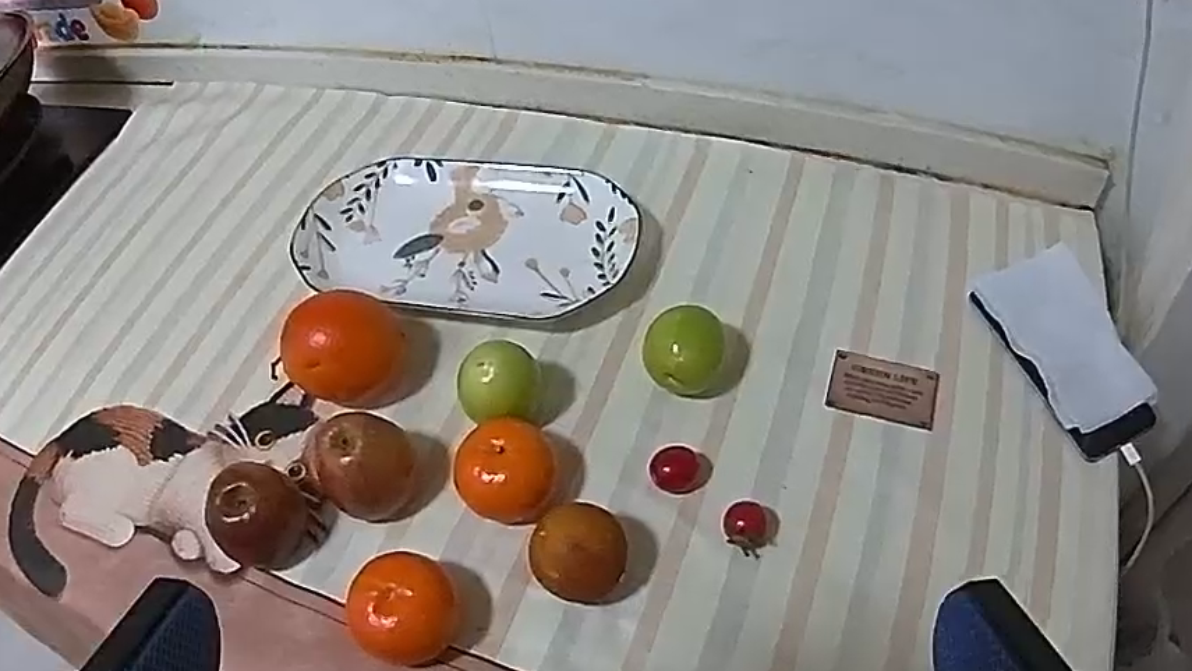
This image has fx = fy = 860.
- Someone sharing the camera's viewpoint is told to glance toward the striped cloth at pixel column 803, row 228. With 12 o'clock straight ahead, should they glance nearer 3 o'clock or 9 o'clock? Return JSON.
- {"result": "3 o'clock"}
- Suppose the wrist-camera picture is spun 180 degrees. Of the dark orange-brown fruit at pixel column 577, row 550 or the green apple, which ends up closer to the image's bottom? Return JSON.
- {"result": "the green apple"}
